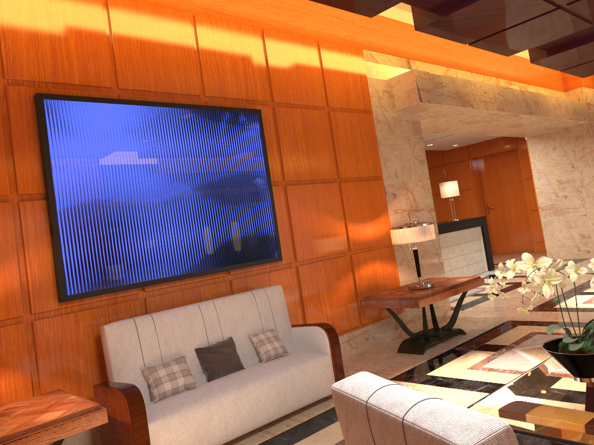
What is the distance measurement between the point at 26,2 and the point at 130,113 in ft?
3.34

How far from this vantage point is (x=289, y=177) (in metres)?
5.11

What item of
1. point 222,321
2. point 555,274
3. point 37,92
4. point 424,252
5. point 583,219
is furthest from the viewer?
point 583,219

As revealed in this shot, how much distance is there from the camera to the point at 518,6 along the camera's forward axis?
5.15 m

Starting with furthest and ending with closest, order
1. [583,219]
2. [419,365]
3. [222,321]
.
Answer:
[583,219] → [419,365] → [222,321]

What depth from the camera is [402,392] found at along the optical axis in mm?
1168

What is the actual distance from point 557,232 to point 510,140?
2.96 metres

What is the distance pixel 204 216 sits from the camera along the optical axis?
432 centimetres

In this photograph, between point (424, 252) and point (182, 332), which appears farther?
point (424, 252)

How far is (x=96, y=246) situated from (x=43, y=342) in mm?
711

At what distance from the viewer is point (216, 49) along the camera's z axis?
4724 millimetres

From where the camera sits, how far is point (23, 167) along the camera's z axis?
11.4ft

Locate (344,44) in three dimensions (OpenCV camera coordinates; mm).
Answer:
(555, -1846, 6036)

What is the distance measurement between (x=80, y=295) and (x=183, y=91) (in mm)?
1897

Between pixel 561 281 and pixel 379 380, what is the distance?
58.4 inches

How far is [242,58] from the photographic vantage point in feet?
16.1

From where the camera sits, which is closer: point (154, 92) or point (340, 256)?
point (154, 92)

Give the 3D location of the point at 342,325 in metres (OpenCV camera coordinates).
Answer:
(0.47, 1.28, 5.31)

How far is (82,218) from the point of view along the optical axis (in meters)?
3.64

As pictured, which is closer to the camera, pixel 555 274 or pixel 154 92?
pixel 555 274

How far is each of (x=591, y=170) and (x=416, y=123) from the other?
580cm

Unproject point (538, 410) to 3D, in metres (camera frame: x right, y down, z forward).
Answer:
(0.99, 0.86, 2.12)

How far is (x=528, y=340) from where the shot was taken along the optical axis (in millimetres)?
5011
